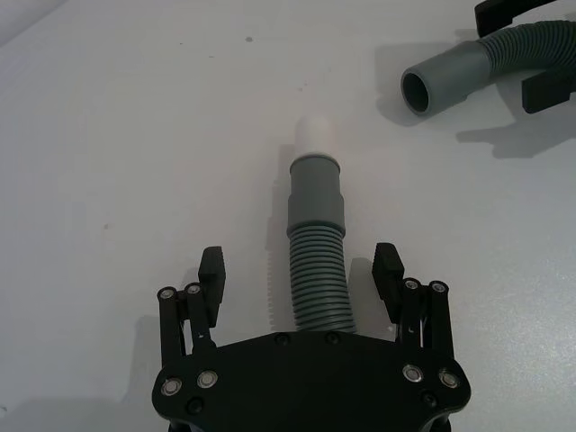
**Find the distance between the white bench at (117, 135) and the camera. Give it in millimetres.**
174 mm

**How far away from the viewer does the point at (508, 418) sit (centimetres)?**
12.1 cm

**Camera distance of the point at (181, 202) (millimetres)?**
158 mm

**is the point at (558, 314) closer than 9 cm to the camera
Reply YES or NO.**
NO

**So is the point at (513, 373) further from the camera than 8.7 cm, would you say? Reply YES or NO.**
YES

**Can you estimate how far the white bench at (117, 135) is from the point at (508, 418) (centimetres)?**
20.1 cm

